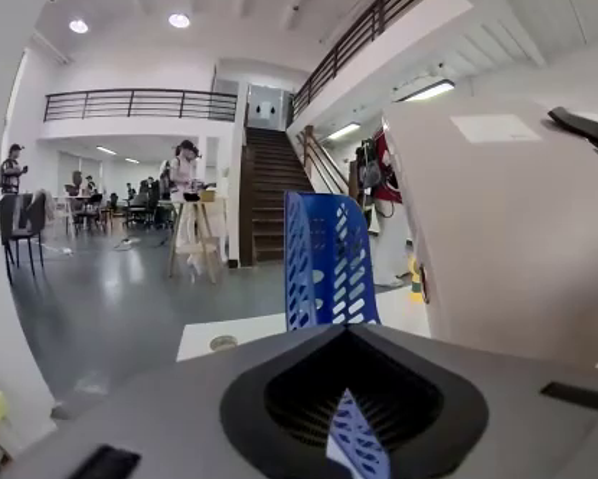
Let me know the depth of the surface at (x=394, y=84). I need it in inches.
It's roughly 99.9 in from the lens.
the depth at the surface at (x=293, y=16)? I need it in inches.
About 175.5 in.
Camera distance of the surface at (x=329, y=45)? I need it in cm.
About 535.1 cm.
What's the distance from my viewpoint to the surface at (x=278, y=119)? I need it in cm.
729.8 cm from the camera.
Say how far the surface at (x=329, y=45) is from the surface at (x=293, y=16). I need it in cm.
About 150.4 cm.
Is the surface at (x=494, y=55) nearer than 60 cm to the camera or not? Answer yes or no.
no
